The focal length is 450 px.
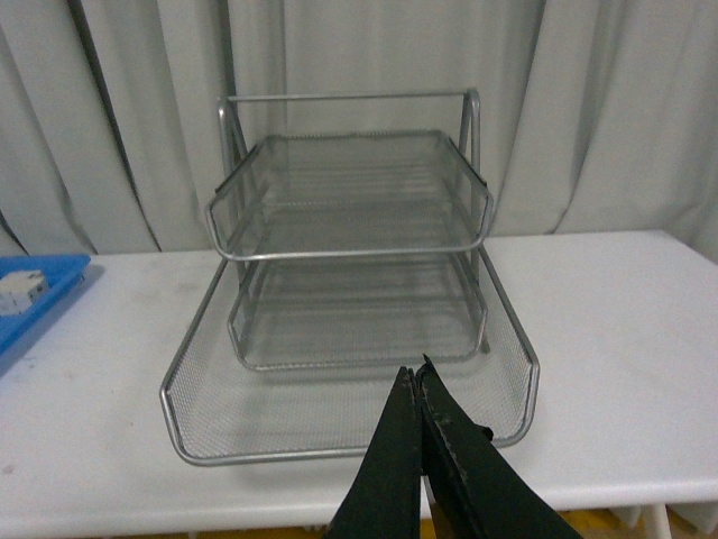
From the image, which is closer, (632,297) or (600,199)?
(632,297)

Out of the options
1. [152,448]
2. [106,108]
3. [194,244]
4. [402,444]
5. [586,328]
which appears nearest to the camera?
[402,444]

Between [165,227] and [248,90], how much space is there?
0.871 feet

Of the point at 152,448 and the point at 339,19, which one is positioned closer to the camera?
the point at 152,448

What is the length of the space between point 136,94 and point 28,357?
36.8cm

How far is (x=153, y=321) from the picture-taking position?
588 mm

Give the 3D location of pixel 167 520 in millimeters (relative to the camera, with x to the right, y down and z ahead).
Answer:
(-157, 201, 362)

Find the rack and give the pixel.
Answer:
(349, 292)

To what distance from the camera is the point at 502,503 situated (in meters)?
0.06

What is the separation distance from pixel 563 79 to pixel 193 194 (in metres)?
0.57

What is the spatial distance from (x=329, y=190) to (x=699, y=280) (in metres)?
0.56

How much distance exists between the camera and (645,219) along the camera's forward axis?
2.458ft

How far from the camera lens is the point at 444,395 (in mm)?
86

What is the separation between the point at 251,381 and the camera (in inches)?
19.15

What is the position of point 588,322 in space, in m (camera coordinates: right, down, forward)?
(0.290, 0.061, 0.563)

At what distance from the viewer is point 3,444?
0.43m

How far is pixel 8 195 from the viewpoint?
0.69 m

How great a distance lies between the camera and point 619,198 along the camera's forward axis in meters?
0.72
